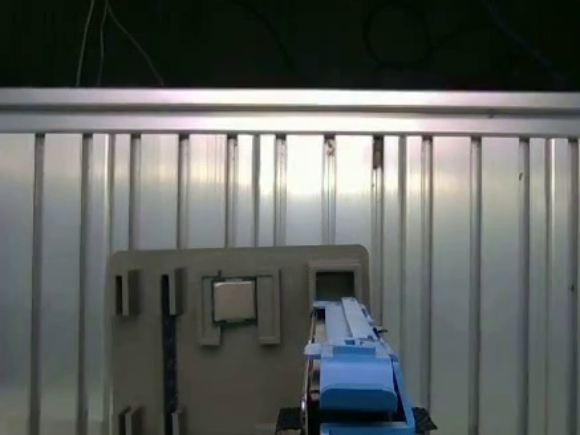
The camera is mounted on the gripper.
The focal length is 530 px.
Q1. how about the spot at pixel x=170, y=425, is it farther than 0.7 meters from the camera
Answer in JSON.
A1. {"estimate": false}

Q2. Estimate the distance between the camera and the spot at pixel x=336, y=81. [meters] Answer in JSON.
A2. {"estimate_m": 1.25}

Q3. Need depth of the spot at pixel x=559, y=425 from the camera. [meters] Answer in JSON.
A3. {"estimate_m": 0.41}

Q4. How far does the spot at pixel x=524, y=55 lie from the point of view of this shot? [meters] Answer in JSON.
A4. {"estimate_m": 1.24}

